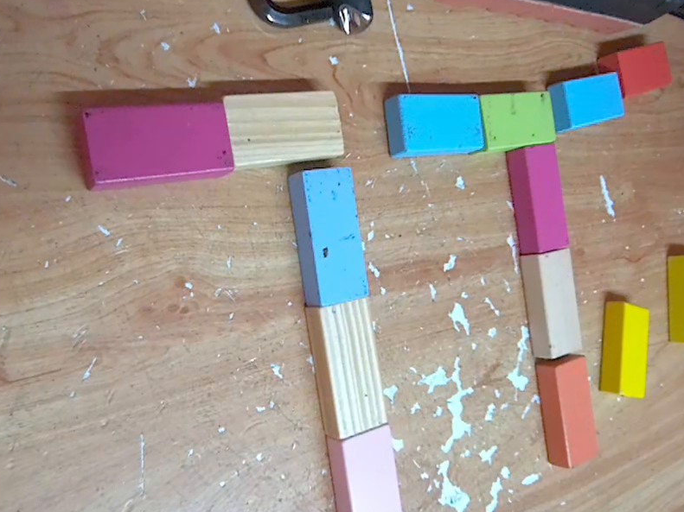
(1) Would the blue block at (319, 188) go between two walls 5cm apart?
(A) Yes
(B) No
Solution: A
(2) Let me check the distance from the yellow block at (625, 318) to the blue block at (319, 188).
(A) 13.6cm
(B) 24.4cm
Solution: B
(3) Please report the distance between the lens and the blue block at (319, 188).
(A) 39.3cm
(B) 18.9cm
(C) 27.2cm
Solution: C
